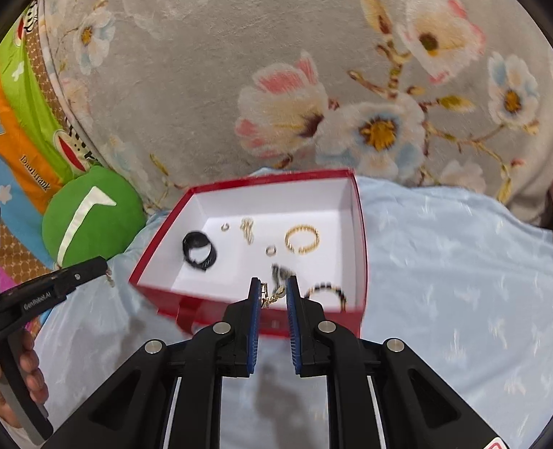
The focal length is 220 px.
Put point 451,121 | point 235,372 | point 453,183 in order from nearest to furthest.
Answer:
point 235,372 → point 451,121 → point 453,183

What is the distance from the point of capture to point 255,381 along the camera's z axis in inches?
8.60

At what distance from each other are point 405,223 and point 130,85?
58.7cm

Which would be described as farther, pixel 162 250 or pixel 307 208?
pixel 307 208

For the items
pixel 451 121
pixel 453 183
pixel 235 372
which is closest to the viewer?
pixel 235 372

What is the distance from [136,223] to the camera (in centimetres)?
56.1

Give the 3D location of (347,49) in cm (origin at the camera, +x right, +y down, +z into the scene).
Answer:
(10.5, -25.7, 24.0)

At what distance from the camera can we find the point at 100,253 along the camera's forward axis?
47.8 cm

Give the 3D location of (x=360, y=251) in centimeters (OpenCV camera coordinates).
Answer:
(10.6, 3.3, 26.7)

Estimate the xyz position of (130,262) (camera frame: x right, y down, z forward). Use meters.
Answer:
(-0.352, 0.089, 0.450)

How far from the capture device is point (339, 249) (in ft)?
1.14

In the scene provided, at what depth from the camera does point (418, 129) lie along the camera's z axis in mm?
310

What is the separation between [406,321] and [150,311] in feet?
1.34

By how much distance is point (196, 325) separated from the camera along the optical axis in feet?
0.97

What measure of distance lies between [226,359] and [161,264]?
0.34 metres

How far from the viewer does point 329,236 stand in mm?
369

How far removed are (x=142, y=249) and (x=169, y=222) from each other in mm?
152

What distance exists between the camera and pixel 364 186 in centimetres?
40.2

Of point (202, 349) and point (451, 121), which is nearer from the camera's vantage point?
point (202, 349)

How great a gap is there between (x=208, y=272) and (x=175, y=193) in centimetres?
26.6

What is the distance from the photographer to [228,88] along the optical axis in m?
0.32

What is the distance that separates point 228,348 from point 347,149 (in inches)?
15.31

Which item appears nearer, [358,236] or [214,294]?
[358,236]
